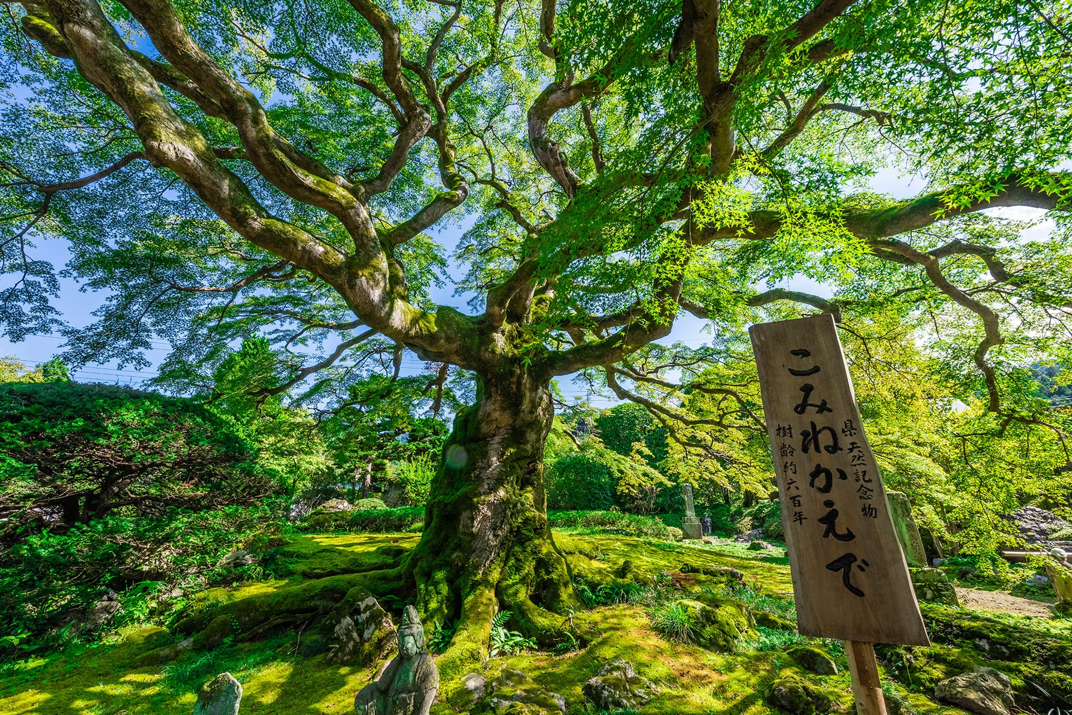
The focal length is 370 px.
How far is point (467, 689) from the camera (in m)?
2.650
